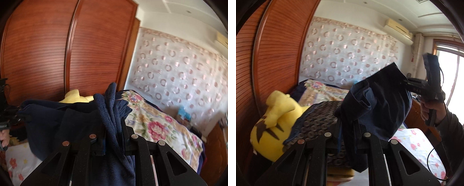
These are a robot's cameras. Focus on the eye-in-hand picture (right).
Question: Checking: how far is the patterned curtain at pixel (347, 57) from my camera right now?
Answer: Approximately 173 cm

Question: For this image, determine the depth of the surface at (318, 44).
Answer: Approximately 155 cm

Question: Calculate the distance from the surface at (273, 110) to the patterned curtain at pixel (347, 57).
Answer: Approximately 173 cm

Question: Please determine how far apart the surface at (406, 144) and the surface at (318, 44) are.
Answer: Approximately 201 cm

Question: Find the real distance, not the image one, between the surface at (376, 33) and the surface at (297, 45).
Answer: Approximately 166 cm

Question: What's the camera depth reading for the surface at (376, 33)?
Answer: Approximately 151 cm

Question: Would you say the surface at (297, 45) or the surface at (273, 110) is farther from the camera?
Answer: The surface at (297, 45)

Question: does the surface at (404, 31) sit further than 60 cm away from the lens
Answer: Yes

